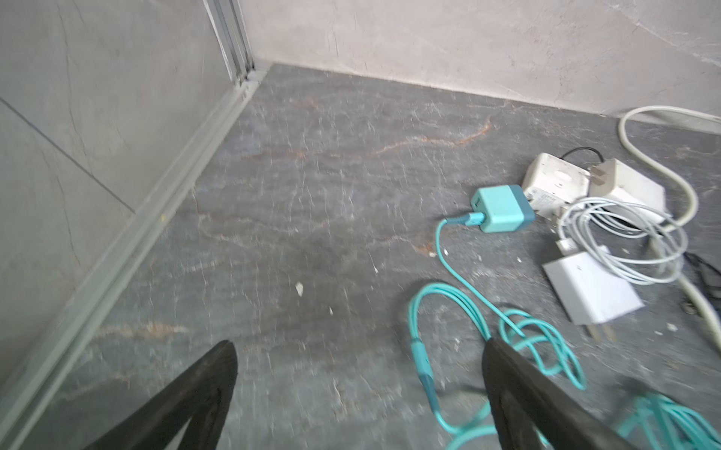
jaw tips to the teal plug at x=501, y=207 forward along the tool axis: 165 millimeters
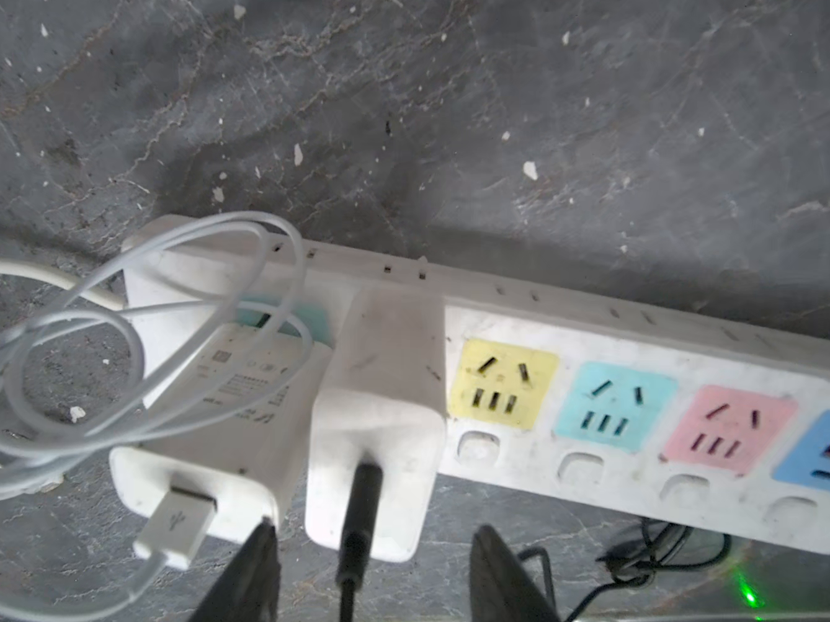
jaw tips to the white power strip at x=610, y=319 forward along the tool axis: 69 millimeters
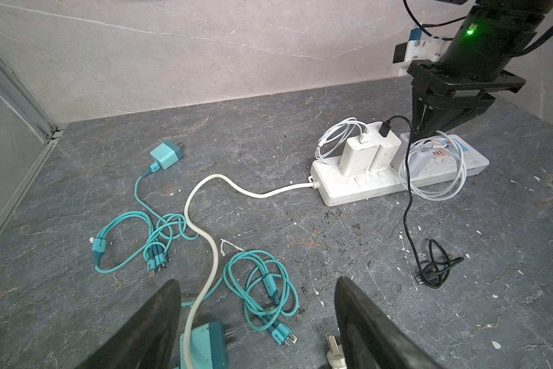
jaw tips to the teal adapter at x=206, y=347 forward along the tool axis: 54 millimeters
